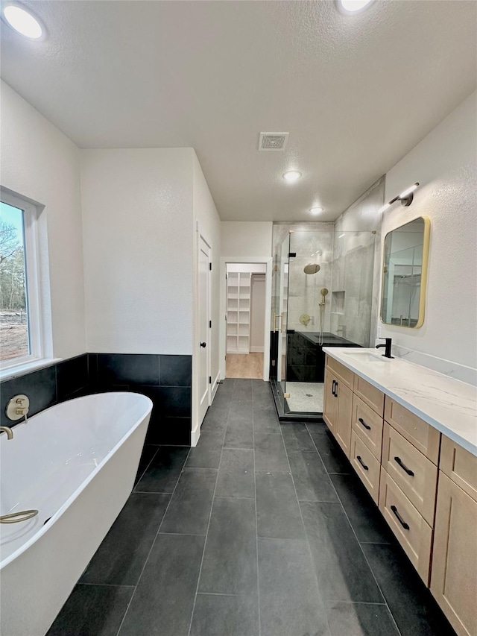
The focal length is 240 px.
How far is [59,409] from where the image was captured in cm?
178

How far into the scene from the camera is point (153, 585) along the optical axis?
1.16 meters

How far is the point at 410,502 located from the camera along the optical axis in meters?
1.15

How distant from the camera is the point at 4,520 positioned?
4.02ft

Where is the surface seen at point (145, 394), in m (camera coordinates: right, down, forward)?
(-0.86, 0.71, 2.24)

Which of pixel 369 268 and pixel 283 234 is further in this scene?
pixel 283 234

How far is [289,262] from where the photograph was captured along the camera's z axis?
142 inches

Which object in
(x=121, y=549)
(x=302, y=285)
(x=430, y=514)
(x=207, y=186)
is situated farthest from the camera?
(x=302, y=285)

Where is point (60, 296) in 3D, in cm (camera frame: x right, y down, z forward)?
(-143, -17, 195)

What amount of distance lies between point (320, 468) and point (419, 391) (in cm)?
113

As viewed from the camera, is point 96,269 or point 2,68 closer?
point 2,68

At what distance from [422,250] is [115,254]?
2545 millimetres

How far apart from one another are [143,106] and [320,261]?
3.09m

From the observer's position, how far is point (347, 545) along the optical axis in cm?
138

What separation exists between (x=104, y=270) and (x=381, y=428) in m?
2.44

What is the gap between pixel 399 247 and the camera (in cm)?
220

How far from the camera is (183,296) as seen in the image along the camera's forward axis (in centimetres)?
218

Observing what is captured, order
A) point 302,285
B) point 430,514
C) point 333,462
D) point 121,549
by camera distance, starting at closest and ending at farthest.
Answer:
point 430,514, point 121,549, point 333,462, point 302,285

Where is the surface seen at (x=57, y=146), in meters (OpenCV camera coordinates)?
(-1.40, -1.33, 1.88)

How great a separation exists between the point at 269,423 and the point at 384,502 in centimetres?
143

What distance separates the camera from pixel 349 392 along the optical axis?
1.88 meters

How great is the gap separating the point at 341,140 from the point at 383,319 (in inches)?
64.1

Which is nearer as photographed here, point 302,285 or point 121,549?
point 121,549
